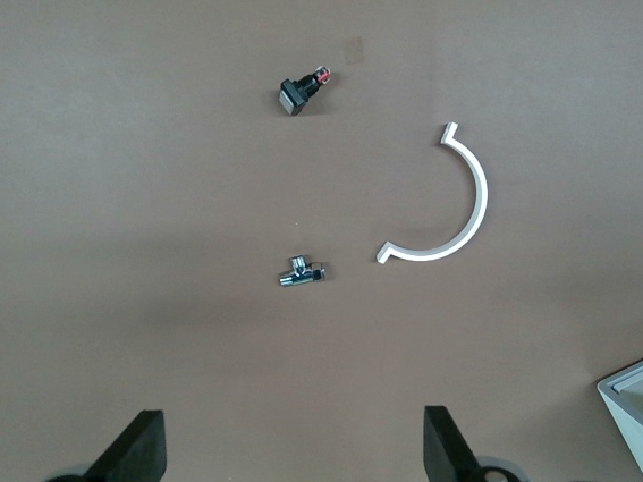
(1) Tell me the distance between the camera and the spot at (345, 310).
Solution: 60.0 centimeters.
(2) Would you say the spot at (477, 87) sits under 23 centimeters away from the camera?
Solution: Nope.
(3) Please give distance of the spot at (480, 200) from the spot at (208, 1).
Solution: 40.9 centimeters.
